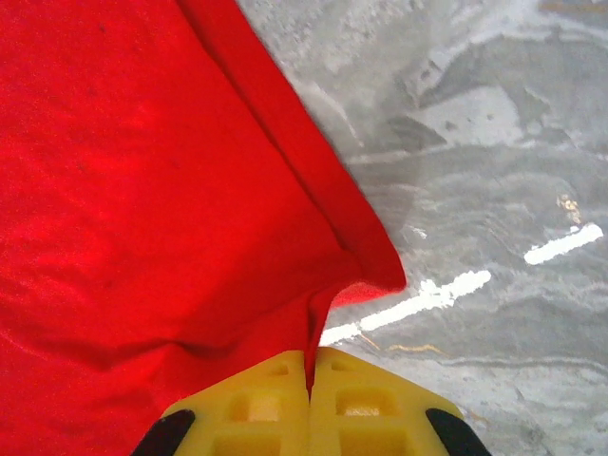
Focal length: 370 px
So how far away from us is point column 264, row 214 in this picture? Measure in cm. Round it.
16
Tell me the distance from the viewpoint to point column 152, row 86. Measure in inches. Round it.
6
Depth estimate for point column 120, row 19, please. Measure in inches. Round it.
6
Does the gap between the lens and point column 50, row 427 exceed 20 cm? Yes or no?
yes
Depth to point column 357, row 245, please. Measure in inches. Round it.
6
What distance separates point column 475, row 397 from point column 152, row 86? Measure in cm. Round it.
20
